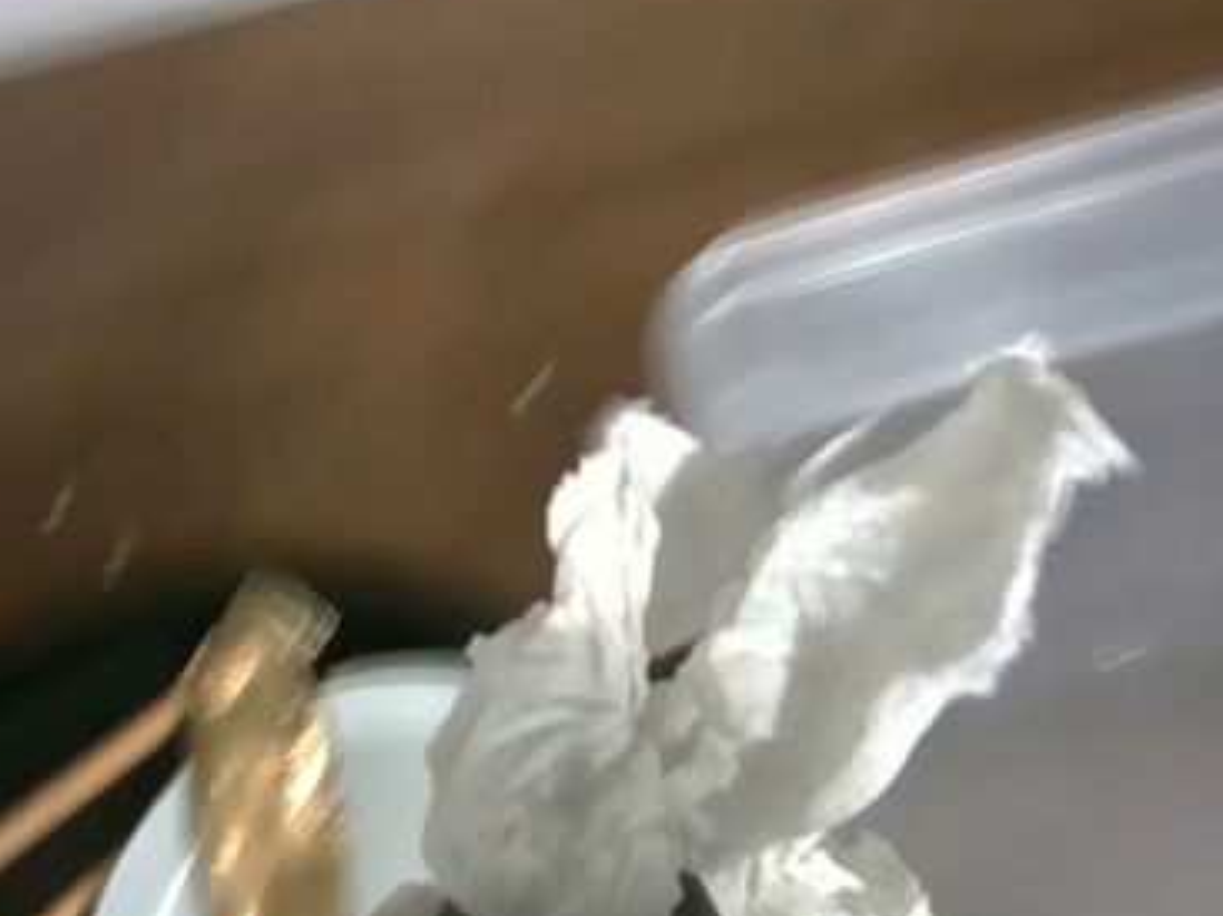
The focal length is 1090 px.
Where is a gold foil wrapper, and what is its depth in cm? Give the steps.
Pixel: (255, 720)
Endpoints: (203, 840), (343, 833)
Apparent size = √((343 − 203)² + (840 − 833)²) = 140 px
Actual size ≈ 3.6 cm
Depth = focal length × actual size ÷ apparent size = 1090 × 3.6 ÷ 140 = 28.0 cm
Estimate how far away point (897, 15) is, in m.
0.336
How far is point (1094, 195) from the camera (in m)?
0.306
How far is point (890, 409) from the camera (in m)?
0.301
